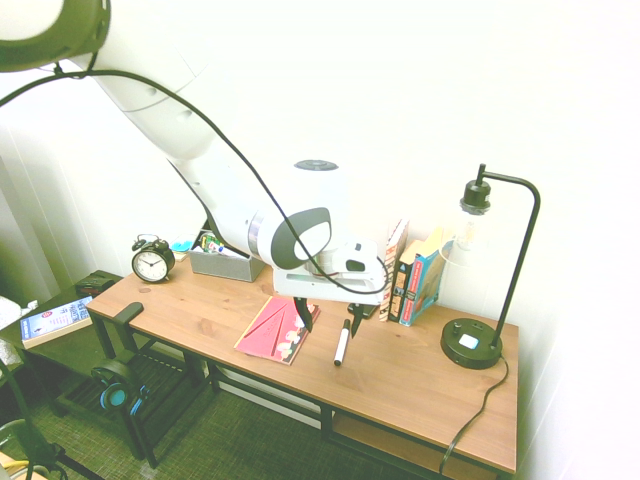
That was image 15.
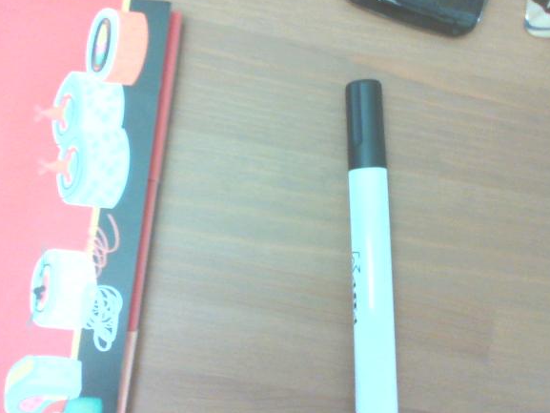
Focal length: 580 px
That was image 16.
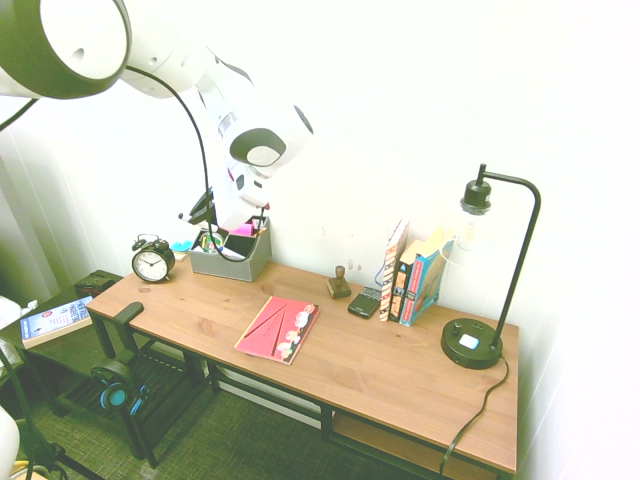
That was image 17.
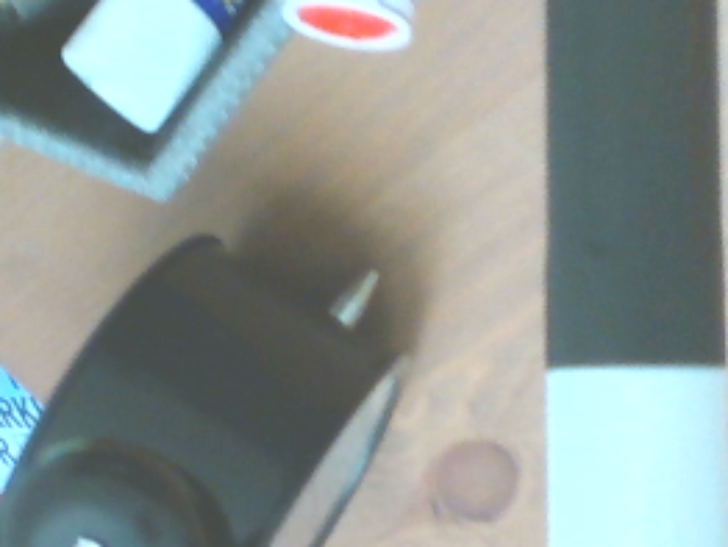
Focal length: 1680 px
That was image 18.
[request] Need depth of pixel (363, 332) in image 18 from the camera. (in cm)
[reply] Roughly 38.6 centimetres from the viewpoint.
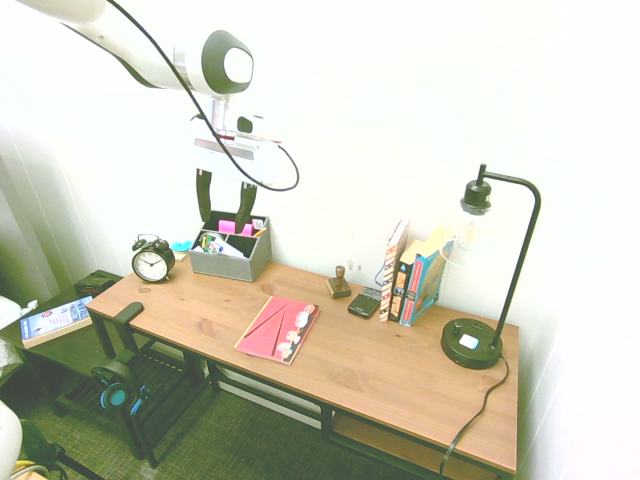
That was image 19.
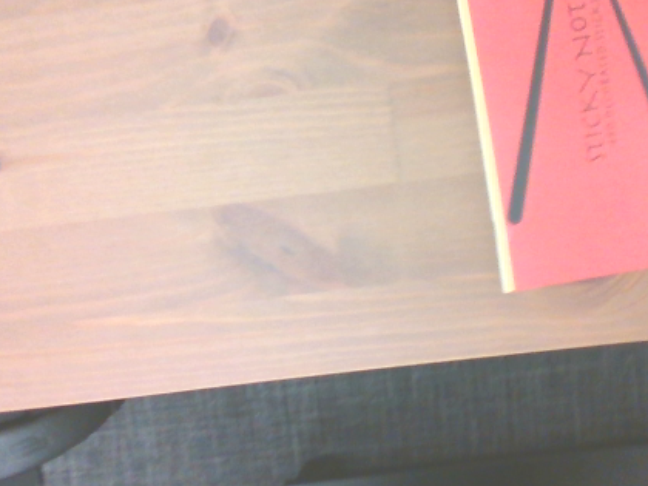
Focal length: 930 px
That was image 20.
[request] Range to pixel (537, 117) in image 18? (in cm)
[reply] I'd estimate 34.0 centimetres.
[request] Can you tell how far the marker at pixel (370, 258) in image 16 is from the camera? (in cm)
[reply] The marker at pixel (370, 258) in image 16 sits about 21.0 centimetres away.
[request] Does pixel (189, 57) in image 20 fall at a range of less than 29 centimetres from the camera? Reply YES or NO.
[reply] NO
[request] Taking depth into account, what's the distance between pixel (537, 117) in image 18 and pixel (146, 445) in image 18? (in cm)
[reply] Somewhere around 10.2 centimetres.
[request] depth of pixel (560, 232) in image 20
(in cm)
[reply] 40.2 centimetres.
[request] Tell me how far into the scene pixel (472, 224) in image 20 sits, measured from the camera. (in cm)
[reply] Its depth is about 41.2 centimetres.
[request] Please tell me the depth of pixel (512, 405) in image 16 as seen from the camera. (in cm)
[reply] Roughly 22.5 centimetres.
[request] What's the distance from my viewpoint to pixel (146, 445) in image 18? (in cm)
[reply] Pixel (146, 445) in image 18 sits about 31.4 centimetres away.
